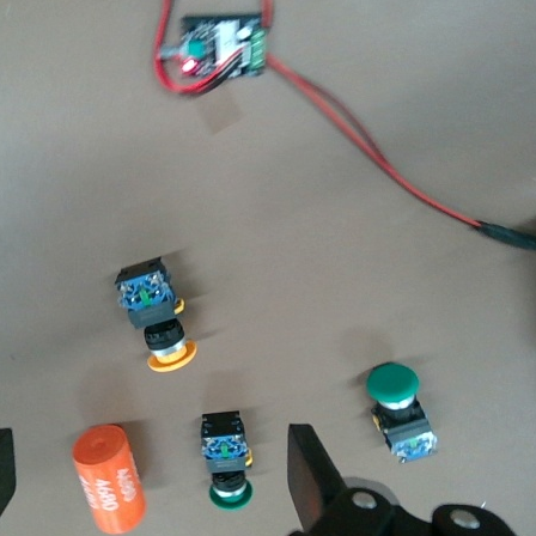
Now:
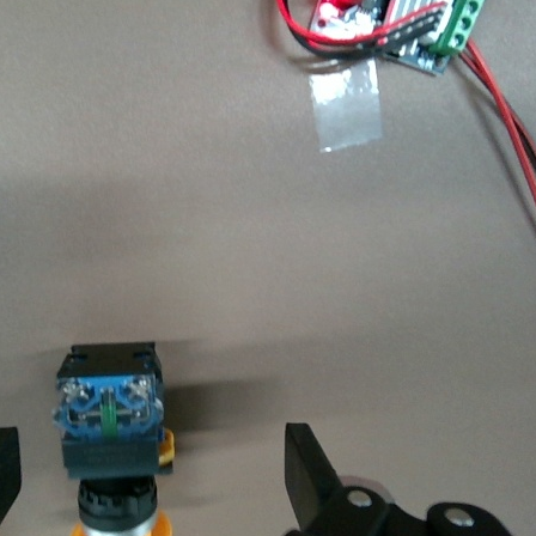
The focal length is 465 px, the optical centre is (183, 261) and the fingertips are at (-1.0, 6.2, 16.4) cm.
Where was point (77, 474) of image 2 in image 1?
[139, 326]
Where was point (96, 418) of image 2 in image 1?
[138, 298]
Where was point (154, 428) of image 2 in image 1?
[166, 296]
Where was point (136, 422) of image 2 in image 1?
[157, 295]
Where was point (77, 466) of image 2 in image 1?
[137, 322]
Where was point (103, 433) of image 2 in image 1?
[144, 304]
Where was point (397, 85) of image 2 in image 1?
[240, 91]
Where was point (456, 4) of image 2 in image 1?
[251, 44]
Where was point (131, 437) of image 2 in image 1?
[157, 303]
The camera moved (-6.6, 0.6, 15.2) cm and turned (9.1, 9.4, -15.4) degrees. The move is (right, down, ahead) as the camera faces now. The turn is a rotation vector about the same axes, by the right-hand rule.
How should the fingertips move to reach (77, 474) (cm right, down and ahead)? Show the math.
In image 1: (139, 326)
Lens distortion: small
Corrected for the turn = (139, 326) rotated by (-9.1, -9.4, 15.4) degrees = (31, 381)
Shift in y = 381 - 474 = -93 px
Pixels from centre = 381 - 261 = 120 px
Depth = (focal length * move down - pixels from centre * move ahead) / shift = (465 * 0.6 - 120 * 15.2) / (-93) = (279 - 1824) / (-93) = -1545 / (-93) = 16.6 cm
Right of the camera = (x - centre x) * depth / focal length = (77 - 183) * 16.6 / 465 = -3.8 cm
Down from the camera = (y - centre y) * depth / focal length = (474 - 261) * 16.6 / 465 = 7.6 cm
From the fingertips = (right, down, depth) - fingertips = (-3.8, 7.6, 16.6) - (-1.0, 6.2, 16.4) = (-2.8, 1.4, 0.2) cm
Between the fingers? maybe
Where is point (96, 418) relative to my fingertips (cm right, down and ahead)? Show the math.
In image 1: (138, 298)
Lens distortion: small
Corrected for the turn = (138, 298) rotated by (-9.1, -9.4, 15.4) degrees = (39, 351)
Shift in y = 351 - 418 = -67 px
Pixels from centre = 351 - 261 = 90 px
Depth = (focal length * move down - pixels from centre * move ahead) / shift = (465 * 0.6 - 90 * 15.2) / (-67) = (279 - 1368) / (-67) = -1089 / (-67) = 16.3 cm
Right of the camera = (x - centre x) * depth / focal length = (96 - 183) * 16.3 / 465 = -3.0 cm
Down from the camera = (y - centre y) * depth / focal length = (418 - 261) * 16.3 / 465 = 5.5 cm
From the fingertips = (right, down, depth) - fingertips = (-3.0, 5.5, 16.3) - (-1.0, 6.2, 16.4) = (-2.0, -0.7, -0.1) cm
Between the fingers? maybe
